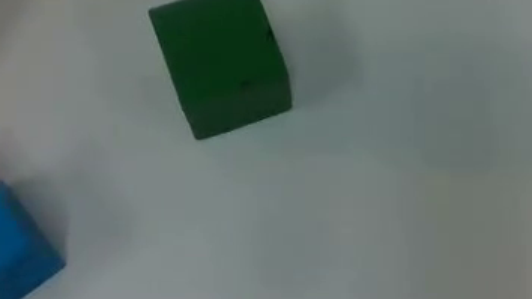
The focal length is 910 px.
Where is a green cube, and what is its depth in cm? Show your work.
Pixel: (218, 42)
Opposite edges: (172, 76), (275, 40)
Span in the image = √((275 - 172)² + (76 - 40)²) = 109 px
Physical span ≈ 4.7 cm
Distance = focal length × physical span / span in the image = 910 × 4.7 / 109 = 39.2 cm
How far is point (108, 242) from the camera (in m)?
0.420
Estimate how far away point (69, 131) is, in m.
0.436
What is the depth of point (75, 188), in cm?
42.8
